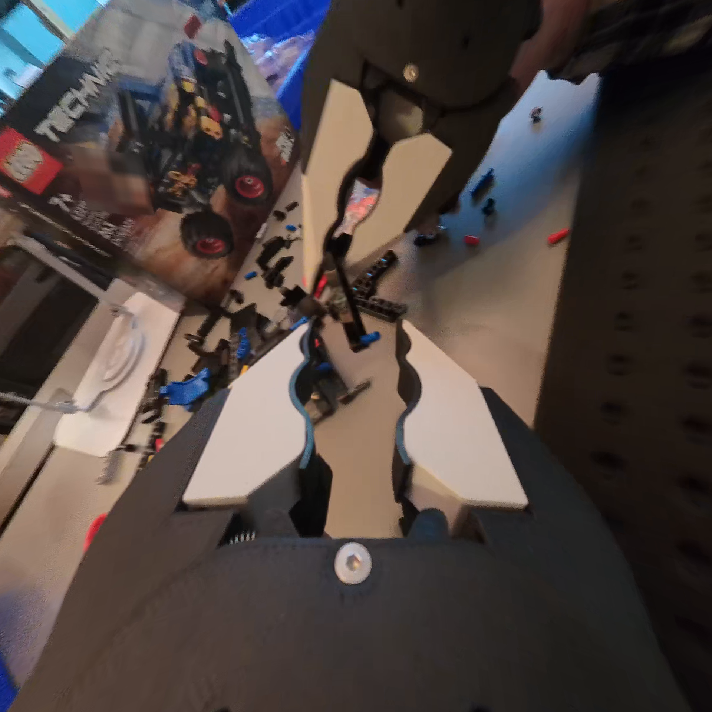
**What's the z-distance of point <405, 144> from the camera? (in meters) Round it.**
0.14 meters

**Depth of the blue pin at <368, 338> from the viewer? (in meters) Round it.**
0.16 meters

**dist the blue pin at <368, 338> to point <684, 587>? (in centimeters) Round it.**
15 centimeters

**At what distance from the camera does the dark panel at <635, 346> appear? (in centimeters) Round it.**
13 centimeters

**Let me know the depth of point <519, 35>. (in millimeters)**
116 millimeters

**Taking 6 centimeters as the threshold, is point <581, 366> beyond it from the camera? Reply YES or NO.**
YES

